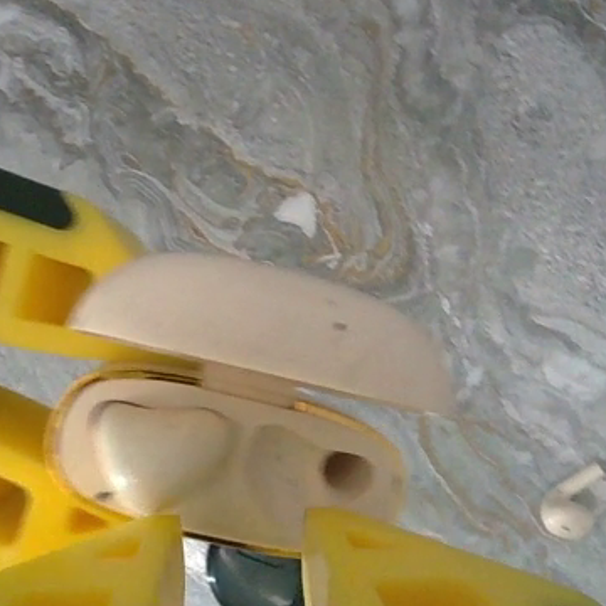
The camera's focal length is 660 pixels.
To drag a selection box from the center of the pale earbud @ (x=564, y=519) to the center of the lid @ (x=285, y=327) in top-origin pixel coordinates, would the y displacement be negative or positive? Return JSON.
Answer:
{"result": "negative"}
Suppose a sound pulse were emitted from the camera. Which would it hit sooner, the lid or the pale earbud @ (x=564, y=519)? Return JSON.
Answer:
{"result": "the lid"}
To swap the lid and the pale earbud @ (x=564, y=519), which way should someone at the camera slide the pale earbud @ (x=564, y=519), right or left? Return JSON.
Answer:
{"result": "left"}
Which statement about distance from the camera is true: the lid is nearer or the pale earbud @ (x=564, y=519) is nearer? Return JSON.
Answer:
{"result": "the lid is nearer"}
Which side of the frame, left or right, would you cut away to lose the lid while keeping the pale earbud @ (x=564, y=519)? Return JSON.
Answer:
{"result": "left"}
